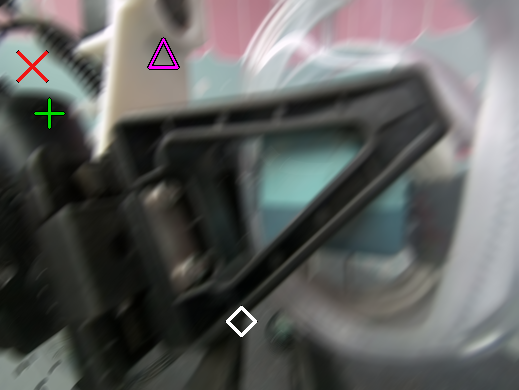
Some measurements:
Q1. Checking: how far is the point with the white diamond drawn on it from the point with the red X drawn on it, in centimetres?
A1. 61.5cm

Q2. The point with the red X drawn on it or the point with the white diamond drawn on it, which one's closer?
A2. the point with the white diamond drawn on it

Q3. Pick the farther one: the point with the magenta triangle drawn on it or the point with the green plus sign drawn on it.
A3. the point with the green plus sign drawn on it

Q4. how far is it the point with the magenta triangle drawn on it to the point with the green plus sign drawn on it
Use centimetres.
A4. 8.4cm

